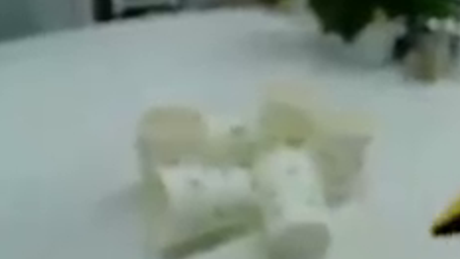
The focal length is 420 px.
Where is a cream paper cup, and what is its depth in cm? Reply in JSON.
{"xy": [285, 176], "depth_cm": 35.8}
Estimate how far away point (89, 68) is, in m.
0.756
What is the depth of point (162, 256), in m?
0.345
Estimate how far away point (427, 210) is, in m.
0.441
